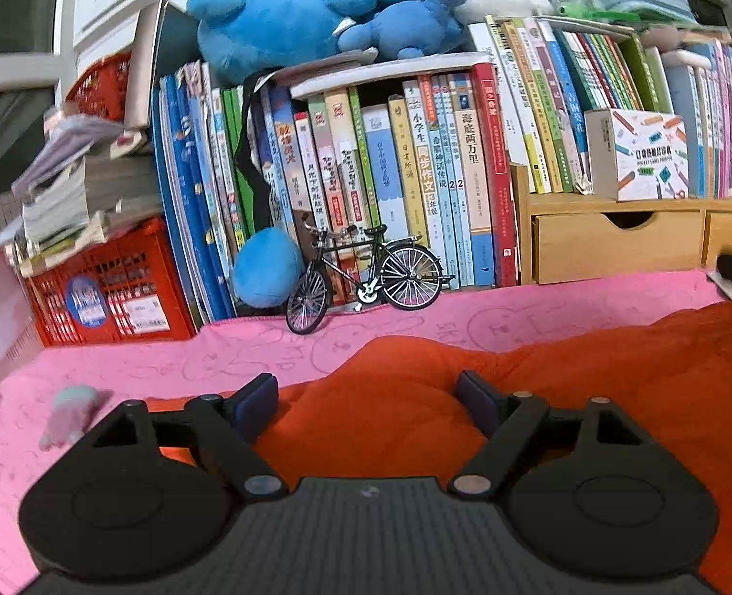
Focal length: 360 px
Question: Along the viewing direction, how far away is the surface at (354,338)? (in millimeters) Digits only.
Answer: 311

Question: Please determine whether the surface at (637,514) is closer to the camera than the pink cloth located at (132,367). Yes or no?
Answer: yes

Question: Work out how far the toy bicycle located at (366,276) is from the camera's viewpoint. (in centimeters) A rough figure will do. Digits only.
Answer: 36

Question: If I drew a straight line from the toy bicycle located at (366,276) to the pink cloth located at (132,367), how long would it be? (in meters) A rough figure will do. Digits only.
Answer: 0.27

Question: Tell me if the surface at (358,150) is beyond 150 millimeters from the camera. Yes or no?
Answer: yes

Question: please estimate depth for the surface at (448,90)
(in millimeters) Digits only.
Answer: 300

